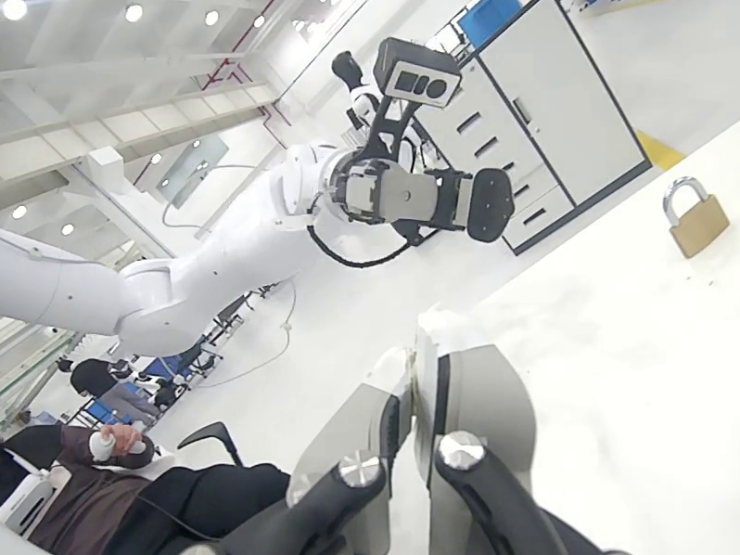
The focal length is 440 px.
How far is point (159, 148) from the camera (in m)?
5.242
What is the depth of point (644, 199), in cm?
49.7
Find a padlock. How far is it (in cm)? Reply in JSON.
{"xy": [704, 223], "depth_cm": 36.8}
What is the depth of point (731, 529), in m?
0.219
